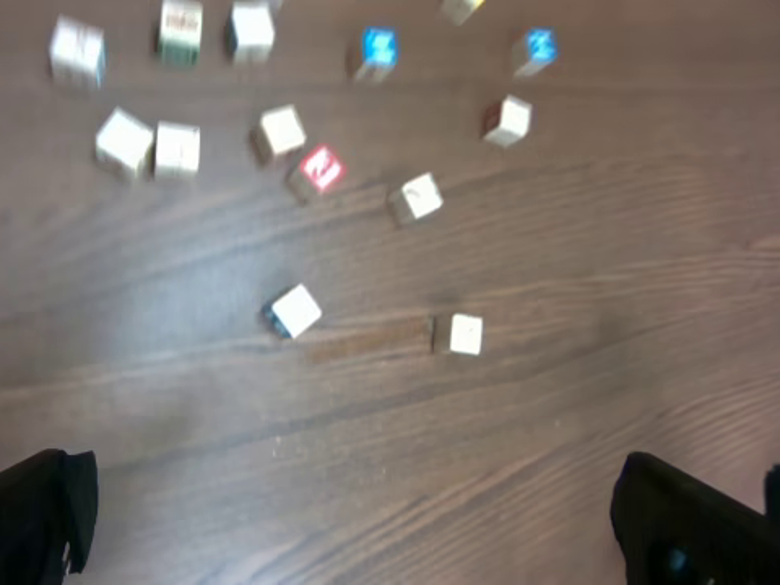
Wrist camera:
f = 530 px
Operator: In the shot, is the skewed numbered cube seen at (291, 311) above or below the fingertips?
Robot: Above.
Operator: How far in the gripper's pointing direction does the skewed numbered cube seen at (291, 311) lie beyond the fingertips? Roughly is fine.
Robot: 0.29 m.
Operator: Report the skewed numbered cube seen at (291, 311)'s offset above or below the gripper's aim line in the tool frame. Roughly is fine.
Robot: Down: 0.12 m.
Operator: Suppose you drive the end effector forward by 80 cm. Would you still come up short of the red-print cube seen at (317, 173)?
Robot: No.
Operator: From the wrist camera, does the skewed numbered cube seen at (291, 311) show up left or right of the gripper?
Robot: Left.
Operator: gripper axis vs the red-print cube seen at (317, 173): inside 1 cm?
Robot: No.
